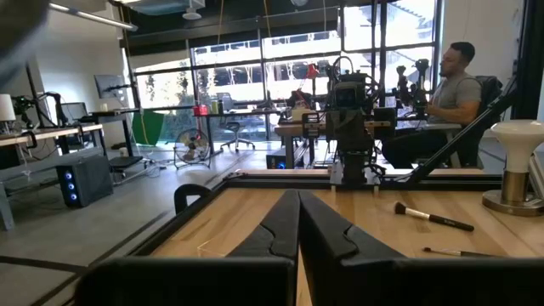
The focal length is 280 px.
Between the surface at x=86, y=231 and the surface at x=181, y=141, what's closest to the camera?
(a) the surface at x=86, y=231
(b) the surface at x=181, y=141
a
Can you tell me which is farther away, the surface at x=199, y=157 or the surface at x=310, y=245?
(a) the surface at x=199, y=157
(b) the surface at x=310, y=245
a
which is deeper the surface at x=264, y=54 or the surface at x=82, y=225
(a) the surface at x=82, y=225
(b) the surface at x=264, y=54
b
